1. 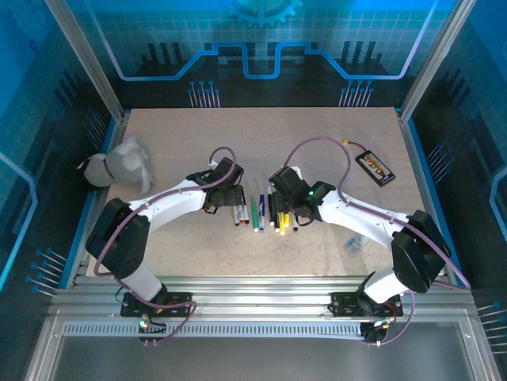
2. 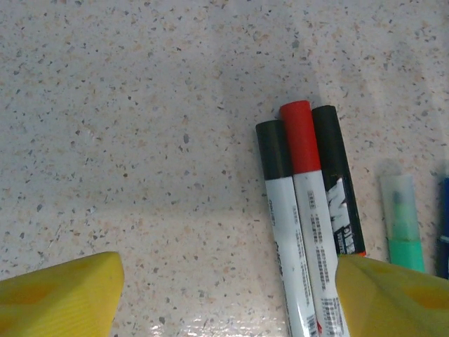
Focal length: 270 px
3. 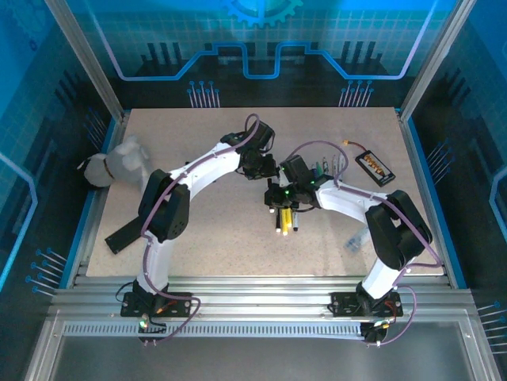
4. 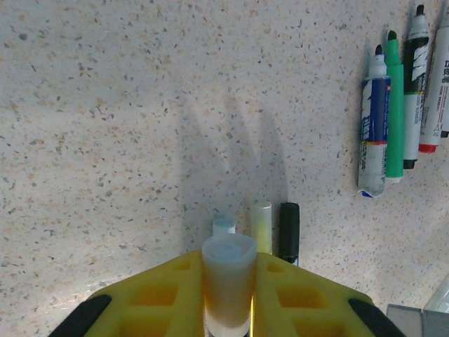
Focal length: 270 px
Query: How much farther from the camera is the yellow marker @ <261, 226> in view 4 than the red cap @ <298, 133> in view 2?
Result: 47 millimeters
